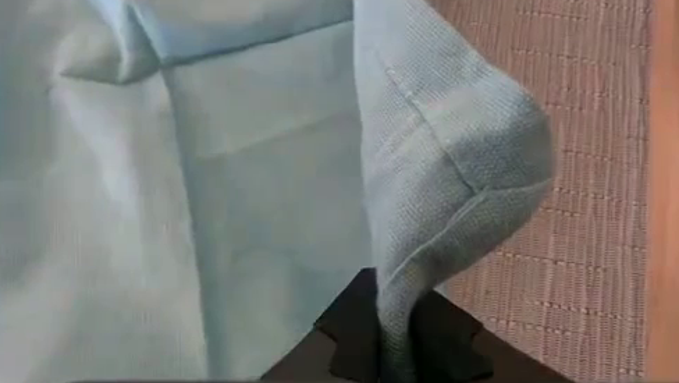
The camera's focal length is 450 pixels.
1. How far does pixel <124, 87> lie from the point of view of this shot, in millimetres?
Somewhere near 239 mm.
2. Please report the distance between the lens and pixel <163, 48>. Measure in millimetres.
Around 240 mm.
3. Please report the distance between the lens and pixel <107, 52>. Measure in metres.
0.242 m from the camera.
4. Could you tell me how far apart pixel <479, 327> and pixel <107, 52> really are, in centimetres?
24.3 cm or so.
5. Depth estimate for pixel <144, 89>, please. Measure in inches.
Somewhere near 9.4 in.
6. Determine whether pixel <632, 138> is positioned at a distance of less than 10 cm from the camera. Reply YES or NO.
NO
